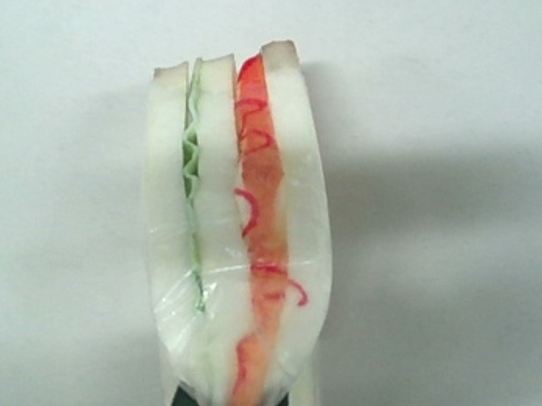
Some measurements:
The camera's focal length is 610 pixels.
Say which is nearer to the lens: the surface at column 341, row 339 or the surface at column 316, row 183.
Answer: The surface at column 316, row 183
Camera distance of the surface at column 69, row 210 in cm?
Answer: 24.0 centimetres
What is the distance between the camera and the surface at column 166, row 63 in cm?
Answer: 22.7 centimetres
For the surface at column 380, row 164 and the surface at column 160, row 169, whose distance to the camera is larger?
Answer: The surface at column 380, row 164
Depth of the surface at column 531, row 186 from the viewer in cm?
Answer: 23.6 centimetres
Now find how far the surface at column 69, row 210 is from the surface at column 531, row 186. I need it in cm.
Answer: 18.2 centimetres
